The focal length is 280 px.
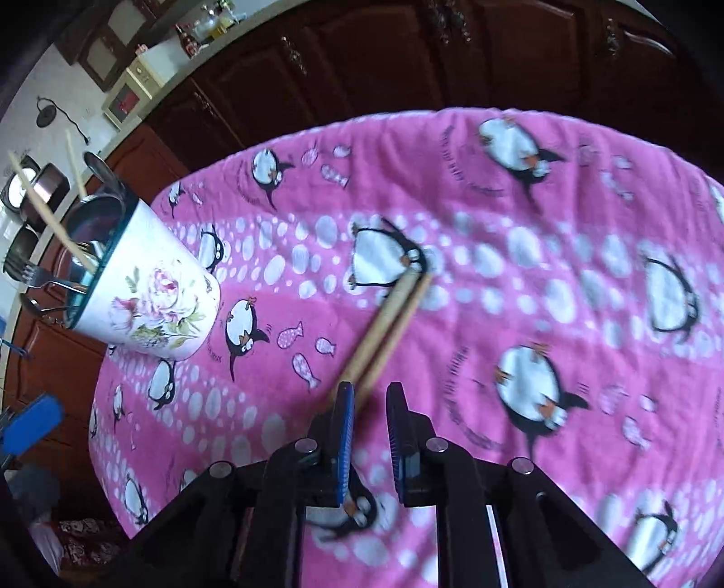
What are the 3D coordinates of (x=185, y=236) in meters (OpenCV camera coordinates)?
(-0.216, -0.102, 0.274)

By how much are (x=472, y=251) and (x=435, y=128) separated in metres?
0.084

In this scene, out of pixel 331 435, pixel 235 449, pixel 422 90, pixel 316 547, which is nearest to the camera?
pixel 331 435

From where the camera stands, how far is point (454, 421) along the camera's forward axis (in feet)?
0.404

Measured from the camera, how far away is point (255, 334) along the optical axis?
18.7 centimetres

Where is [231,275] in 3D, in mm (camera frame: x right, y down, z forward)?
(-119, -41, 227)

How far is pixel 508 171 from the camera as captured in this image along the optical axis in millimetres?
130

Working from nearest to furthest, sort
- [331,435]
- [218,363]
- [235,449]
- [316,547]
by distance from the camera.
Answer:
[331,435] < [316,547] < [235,449] < [218,363]

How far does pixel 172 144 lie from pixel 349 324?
4.324ft

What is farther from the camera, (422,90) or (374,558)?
(422,90)

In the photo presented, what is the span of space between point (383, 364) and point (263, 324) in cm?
9.3

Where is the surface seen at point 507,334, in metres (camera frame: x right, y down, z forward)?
(0.073, 0.007, 0.129)

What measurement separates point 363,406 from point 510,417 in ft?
0.246

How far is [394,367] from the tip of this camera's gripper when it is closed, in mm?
24

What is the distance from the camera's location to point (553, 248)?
129 mm

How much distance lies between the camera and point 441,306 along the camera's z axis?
0.485 feet

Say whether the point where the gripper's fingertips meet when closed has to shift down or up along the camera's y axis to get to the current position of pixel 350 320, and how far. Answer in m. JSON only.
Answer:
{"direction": "up", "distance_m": 0.037}

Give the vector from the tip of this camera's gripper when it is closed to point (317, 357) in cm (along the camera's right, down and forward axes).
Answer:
(-2.9, -1.5, 3.3)

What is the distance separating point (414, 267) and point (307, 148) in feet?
0.421

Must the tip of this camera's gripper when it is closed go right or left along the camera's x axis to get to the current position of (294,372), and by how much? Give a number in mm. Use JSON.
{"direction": "left", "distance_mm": 44}

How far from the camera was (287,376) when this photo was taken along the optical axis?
0.164 meters

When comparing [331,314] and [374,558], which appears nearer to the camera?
[374,558]

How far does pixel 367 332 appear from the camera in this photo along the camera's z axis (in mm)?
156

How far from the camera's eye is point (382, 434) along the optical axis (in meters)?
0.132

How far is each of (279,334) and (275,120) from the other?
35.99 inches

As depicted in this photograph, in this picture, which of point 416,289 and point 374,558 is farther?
point 416,289

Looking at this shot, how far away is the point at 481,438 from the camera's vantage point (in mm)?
115
